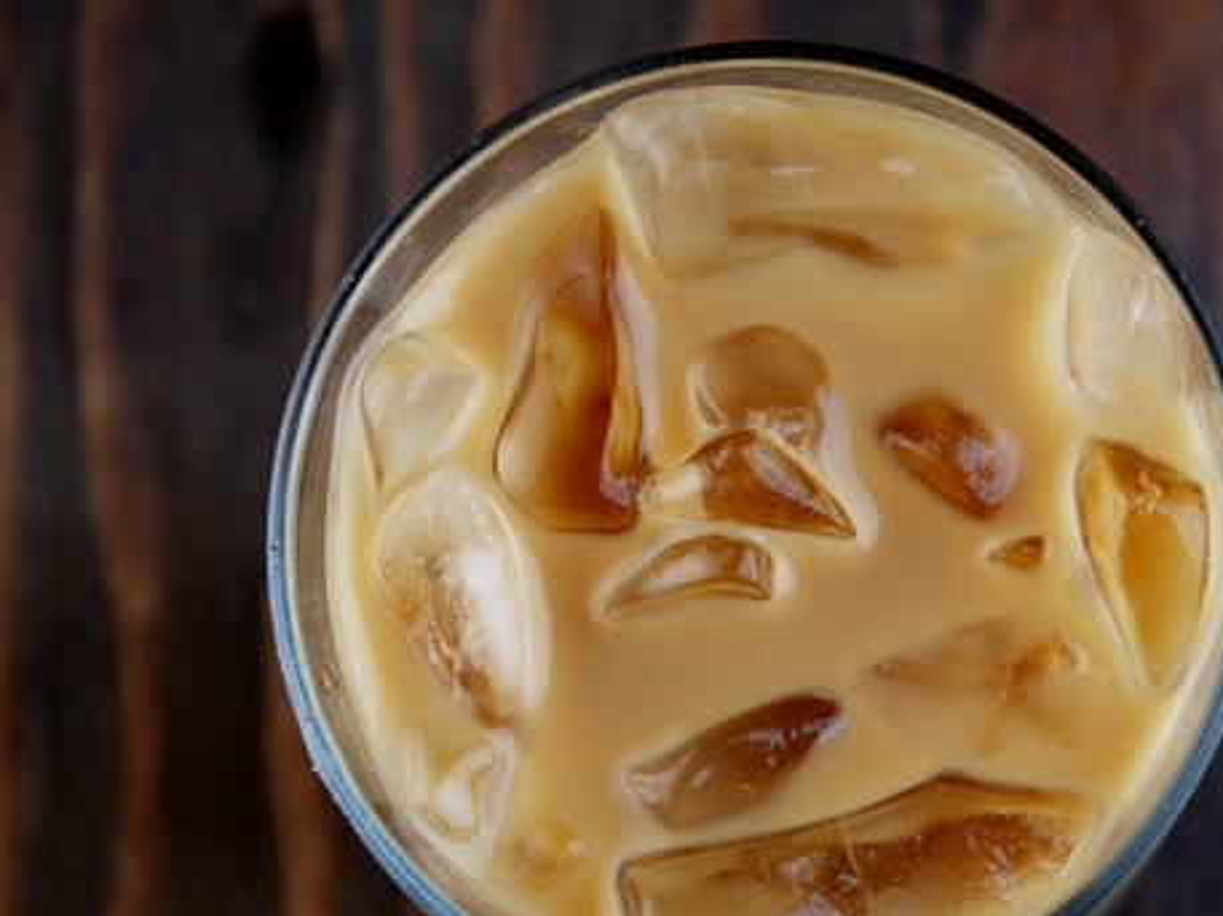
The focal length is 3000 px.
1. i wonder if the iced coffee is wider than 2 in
yep
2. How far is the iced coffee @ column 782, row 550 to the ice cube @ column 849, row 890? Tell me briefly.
Approximately 1.1 in.
